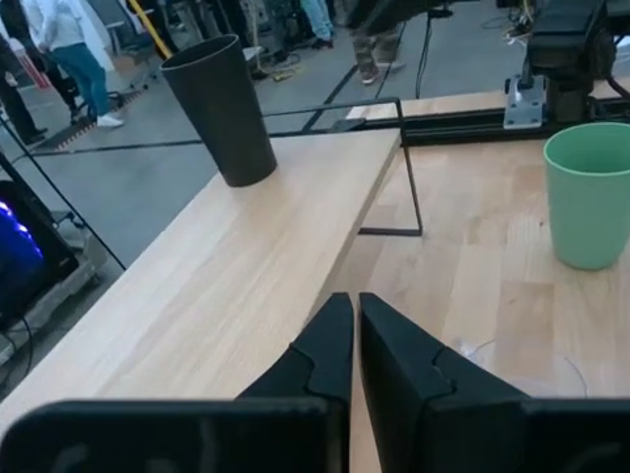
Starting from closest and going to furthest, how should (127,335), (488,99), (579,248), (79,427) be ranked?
1. (79,427)
2. (127,335)
3. (579,248)
4. (488,99)

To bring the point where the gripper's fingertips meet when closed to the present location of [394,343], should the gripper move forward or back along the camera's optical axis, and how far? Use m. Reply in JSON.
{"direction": "back", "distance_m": 0.033}

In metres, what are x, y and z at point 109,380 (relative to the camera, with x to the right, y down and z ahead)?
(-0.137, 0.096, 0.281)

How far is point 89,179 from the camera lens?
336.0 cm

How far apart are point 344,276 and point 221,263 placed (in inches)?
7.82

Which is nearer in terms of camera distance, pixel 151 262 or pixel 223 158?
pixel 151 262

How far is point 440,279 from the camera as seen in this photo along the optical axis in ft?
1.518

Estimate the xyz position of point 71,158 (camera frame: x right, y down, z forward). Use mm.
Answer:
(-2260, -725, 3925)

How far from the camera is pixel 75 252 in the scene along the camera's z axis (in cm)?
209.3

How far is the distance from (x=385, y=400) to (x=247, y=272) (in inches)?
10.21

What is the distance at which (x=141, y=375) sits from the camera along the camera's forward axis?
10.91 inches

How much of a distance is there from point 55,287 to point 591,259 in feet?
7.032

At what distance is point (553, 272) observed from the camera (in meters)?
0.425

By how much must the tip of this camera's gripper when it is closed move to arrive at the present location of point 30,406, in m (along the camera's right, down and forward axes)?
(-0.202, 0.095, 0.173)

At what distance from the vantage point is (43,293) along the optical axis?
193.1 centimetres

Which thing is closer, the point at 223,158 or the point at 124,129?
the point at 223,158

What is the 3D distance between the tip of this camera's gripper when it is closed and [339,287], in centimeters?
39.1

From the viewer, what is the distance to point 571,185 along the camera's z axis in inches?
14.08

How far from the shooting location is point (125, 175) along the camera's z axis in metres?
3.224

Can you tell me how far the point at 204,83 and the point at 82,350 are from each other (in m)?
0.238

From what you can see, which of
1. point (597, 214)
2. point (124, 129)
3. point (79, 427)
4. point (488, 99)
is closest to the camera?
point (79, 427)

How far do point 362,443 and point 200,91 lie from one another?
0.332m

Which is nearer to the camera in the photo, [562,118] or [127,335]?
[127,335]

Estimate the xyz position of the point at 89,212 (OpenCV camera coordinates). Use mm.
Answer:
(-1524, -164, 2865)

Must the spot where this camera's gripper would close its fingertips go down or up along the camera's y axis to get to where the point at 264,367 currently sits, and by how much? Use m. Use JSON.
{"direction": "down", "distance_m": 0.058}

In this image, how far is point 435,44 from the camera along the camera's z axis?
3461mm

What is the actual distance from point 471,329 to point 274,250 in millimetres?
206
